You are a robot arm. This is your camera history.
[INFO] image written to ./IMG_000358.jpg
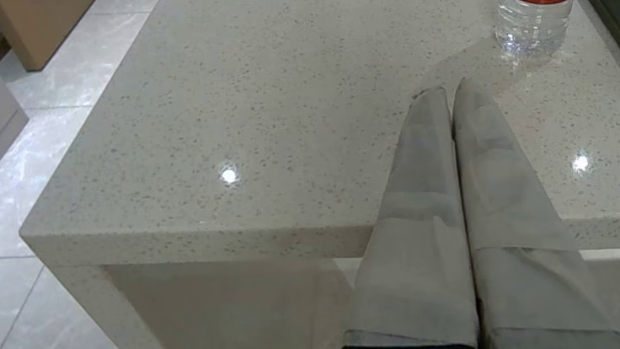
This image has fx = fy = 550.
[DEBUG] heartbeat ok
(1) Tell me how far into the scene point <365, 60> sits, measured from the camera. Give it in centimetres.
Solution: 49.5 centimetres
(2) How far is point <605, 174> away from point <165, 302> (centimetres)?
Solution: 38.4 centimetres
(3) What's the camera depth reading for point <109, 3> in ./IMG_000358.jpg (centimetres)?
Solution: 273.9 centimetres
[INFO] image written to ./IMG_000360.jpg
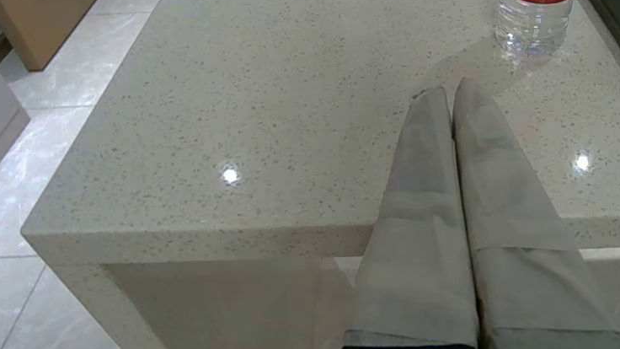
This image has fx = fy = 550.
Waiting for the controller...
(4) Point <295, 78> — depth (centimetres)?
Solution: 49.2 centimetres
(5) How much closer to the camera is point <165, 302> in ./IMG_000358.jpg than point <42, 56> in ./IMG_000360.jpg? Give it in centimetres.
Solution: 186.0 centimetres
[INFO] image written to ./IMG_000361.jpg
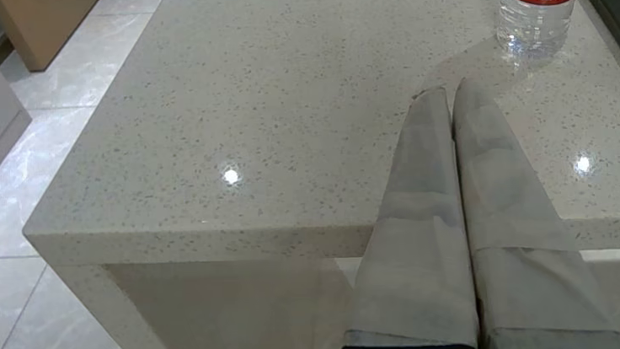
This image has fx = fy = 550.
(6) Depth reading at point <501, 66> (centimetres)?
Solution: 46.5 centimetres
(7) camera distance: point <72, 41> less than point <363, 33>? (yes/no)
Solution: no
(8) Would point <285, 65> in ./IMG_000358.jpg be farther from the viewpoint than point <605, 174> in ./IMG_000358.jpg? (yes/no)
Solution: yes
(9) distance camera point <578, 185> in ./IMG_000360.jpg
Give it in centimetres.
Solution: 36.1 centimetres
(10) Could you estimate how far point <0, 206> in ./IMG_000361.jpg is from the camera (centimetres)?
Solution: 178.4 centimetres
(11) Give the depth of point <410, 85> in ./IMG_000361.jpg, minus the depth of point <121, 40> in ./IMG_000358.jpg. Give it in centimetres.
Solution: -199.9 centimetres
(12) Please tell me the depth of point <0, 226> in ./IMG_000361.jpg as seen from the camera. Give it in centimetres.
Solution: 172.3 centimetres
